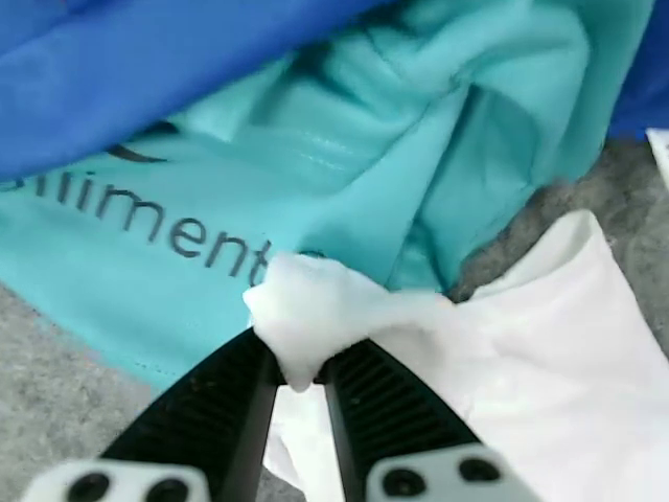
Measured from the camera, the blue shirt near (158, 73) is 9.3 cm away.
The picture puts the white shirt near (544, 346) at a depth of 14.9 cm.
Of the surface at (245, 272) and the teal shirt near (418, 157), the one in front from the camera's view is the teal shirt near (418, 157).
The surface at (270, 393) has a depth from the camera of 11.0 cm.
